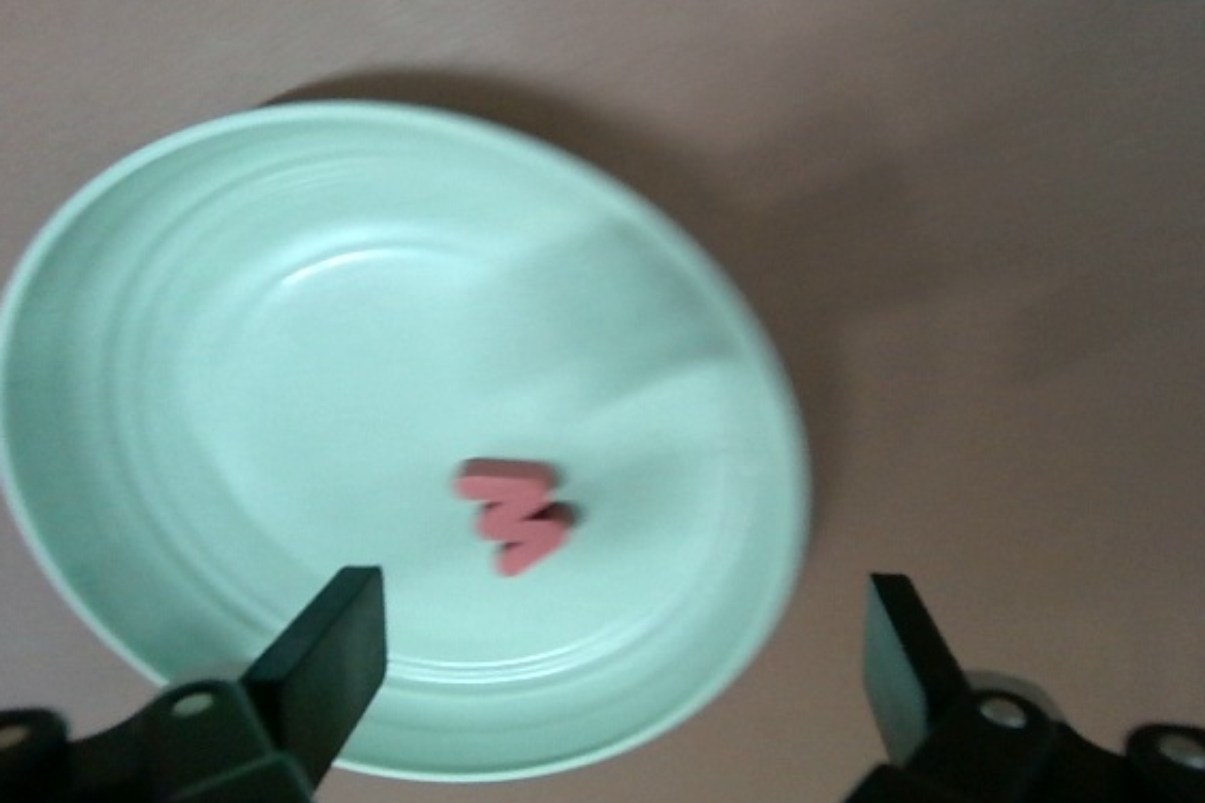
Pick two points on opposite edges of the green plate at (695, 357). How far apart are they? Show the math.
Actual span ≈ 19.3 cm
Opposite edges: (19, 263), (783, 610)
Span in the image = sqrt((783 - 19)^2 + (610 - 263)^2) = 839 px
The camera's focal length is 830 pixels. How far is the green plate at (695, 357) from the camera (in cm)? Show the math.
Distance = focal length * actual span / span in the image = 830 * 19.3 / 839 = 19.1 cm
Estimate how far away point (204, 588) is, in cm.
23.4
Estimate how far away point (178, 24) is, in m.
0.184
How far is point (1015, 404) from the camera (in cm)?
21.7
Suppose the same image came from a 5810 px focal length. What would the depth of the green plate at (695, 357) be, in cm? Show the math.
Distance = focal length * actual span / span in the image = 5810 * 19.3 / 839 = 133.7 cm
